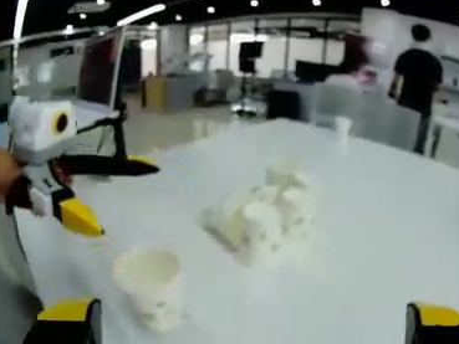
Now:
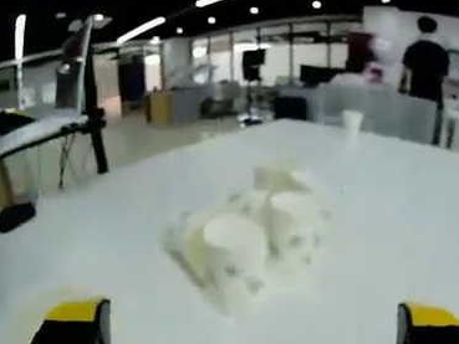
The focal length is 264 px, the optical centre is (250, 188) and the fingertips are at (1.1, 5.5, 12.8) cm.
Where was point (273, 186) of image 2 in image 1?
[282, 184]
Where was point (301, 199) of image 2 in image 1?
[303, 193]
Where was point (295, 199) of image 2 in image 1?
[299, 193]
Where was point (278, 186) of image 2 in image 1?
[286, 184]
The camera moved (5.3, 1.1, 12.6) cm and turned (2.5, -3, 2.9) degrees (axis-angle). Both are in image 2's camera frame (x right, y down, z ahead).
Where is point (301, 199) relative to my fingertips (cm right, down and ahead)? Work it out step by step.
Same point in image 1: (303, 193)
Lens distortion: too large to triangulate
Estimated depth ≈ 27.3 cm
Right of the camera = (x − centre x) × depth ÷ focal length = (301 − 250) × 27.3 ÷ 264 = 5.3 cm
Down from the camera = (y − centre y) × depth ÷ focal length = (199 − 188) × 27.3 ÷ 264 = 1.1 cm
Offset = (right, down, depth) − fingertips = (5.3, 1.1, 27.3) − (1.1, 5.5, 12.8) = (4.2, -4.4, 14.5) cm
Between the fingers? no
